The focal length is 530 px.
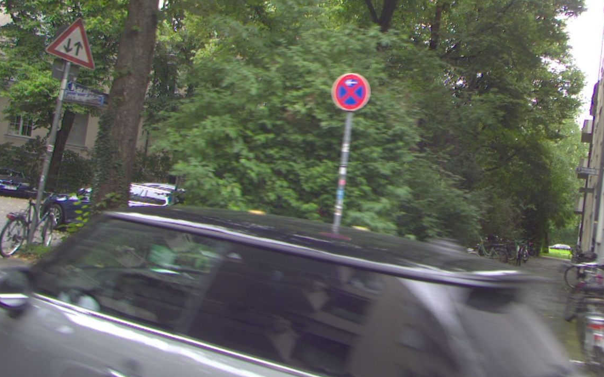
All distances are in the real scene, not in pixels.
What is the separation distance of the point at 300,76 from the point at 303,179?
137cm

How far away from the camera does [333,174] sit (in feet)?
21.1

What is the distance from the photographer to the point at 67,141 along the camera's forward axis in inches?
1449

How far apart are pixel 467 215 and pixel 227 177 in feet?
22.1

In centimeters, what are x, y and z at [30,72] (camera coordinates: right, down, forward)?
(-1197, -497, 2473)

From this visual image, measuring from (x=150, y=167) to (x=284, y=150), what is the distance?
27.2 meters

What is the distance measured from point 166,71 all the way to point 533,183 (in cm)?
3059

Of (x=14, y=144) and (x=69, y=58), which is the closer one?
(x=69, y=58)

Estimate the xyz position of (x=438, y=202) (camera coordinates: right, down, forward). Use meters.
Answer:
(2.98, 0.29, 11.24)

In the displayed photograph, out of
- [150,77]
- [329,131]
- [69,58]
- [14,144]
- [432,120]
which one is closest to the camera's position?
[329,131]

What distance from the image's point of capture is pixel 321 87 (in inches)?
252

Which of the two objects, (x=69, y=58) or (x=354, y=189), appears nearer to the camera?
(x=354, y=189)

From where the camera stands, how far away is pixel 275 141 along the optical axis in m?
6.76

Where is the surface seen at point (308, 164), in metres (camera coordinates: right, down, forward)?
(0.10, -0.29, 6.48)

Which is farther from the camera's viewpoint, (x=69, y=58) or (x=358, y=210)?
(x=69, y=58)

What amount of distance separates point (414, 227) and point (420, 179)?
1269mm

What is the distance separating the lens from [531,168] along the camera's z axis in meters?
39.3

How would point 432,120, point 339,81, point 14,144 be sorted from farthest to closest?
point 14,144 → point 432,120 → point 339,81

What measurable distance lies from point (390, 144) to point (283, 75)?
173 centimetres

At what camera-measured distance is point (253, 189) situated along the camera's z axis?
6.52 meters

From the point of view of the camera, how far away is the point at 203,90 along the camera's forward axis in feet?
22.5

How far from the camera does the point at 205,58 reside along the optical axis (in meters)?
7.57

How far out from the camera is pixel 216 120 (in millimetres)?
6446
